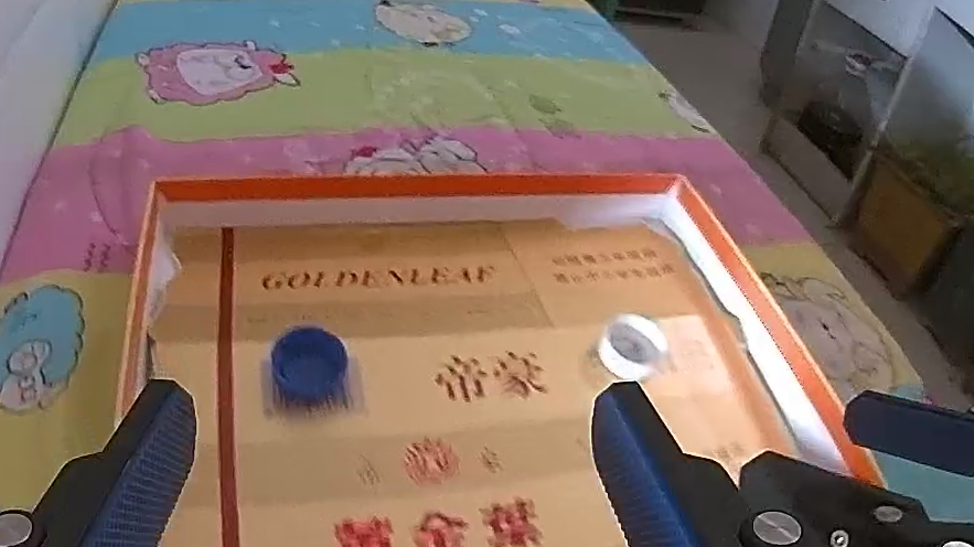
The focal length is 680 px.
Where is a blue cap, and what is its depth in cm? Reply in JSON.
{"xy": [307, 361], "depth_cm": 27.1}
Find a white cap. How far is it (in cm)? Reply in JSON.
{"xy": [632, 343], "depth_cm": 30.7}
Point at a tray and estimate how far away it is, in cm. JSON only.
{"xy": [596, 430], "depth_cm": 11.4}
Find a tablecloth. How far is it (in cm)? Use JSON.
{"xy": [324, 84], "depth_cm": 49.9}
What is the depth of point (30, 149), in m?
0.38
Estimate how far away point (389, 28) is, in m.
0.59
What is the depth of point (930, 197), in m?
1.08
